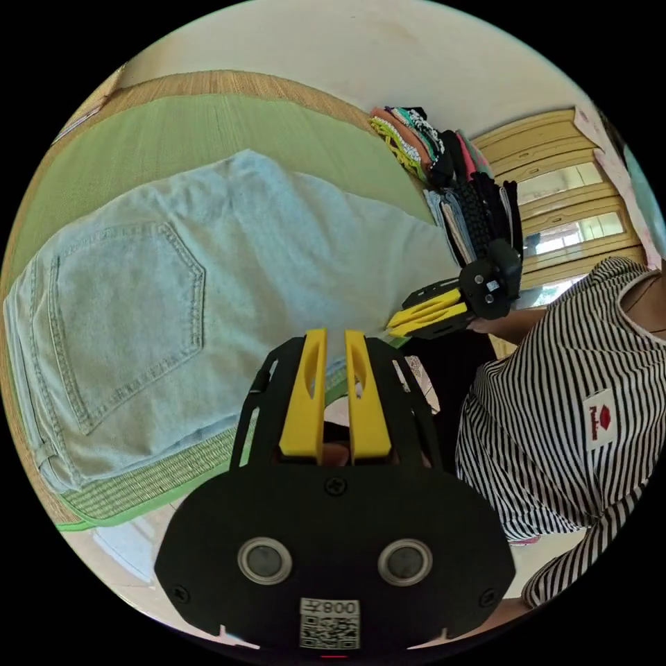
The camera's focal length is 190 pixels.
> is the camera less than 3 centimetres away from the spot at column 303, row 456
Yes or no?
No.
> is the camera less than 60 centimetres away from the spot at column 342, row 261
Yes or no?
Yes.
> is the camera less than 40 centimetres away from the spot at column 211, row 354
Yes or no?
Yes.
